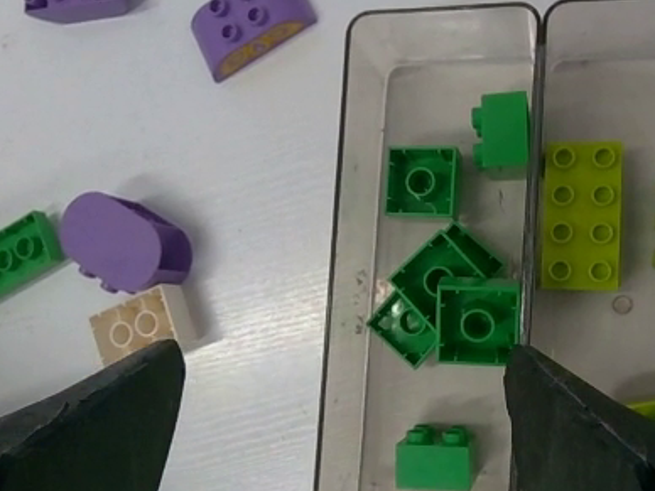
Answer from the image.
measured distance the spot at pixel (188,483) to the spot at pixel (281,463) (centimeters) = 5.4
distance from camera to the spot at pixel (508,169) (centimeters) = 28.5
direct distance the spot at pixel (508,169)–the spot at pixel (373,162) (centimeters) = 6.6
the spot at pixel (446,51) depth (from camera) (centimeters) = 31.2
depth reading for the spot at pixel (373,162) (centimeters) = 31.8
depth at the spot at pixel (282,216) (centimeters) = 34.4
the spot at pixel (446,51) → the spot at pixel (196,36) length (centimeters) = 13.4
